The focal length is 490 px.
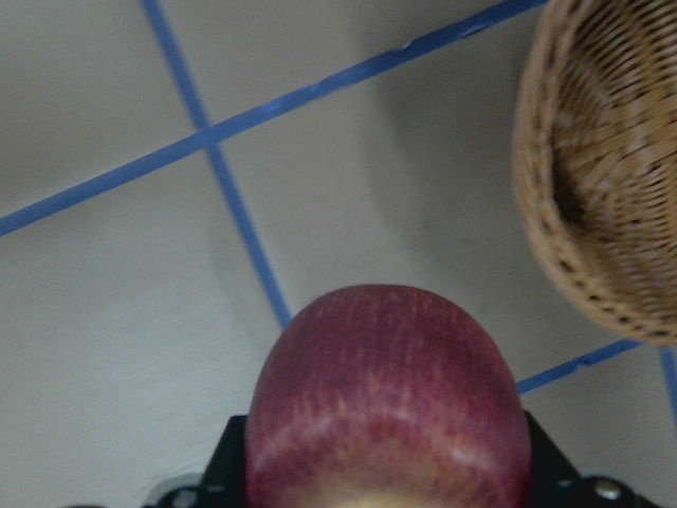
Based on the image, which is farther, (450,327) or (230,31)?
(230,31)

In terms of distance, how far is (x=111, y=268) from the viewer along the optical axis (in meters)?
0.31

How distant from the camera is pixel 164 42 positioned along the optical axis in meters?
0.28

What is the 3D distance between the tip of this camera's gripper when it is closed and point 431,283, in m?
0.17

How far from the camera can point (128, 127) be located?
288mm

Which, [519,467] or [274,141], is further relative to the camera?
[274,141]

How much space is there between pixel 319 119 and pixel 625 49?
0.19 m

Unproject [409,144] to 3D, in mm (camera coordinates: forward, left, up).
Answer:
(302, -40, 66)

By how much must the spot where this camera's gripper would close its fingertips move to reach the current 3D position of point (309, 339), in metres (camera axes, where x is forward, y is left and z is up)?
(-0.018, 0.021, 0.034)

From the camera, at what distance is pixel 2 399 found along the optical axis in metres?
0.32

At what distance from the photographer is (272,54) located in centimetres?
28.5

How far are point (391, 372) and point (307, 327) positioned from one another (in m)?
0.03

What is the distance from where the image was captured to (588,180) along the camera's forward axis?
307mm

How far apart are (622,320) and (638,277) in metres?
0.05

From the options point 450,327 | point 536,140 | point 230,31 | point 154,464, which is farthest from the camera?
point 154,464

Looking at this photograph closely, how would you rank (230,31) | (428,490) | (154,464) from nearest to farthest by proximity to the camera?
(428,490)
(230,31)
(154,464)

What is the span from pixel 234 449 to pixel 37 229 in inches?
9.48

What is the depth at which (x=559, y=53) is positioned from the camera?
23.0cm

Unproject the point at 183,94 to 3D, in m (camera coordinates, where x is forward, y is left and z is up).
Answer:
(0.286, 0.094, 0.091)

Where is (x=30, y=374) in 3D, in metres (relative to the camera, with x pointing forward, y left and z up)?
(0.317, 0.205, -0.080)

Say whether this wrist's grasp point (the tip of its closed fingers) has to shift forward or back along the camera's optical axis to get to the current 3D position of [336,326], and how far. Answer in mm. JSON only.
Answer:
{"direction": "back", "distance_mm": 19}

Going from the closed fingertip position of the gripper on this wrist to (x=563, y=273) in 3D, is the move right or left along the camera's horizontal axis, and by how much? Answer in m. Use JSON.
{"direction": "right", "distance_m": 0.103}

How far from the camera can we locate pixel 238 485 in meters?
0.12

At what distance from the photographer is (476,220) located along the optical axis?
1.036 ft

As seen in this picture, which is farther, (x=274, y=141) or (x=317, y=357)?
(x=274, y=141)

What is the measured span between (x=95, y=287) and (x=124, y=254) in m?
0.03
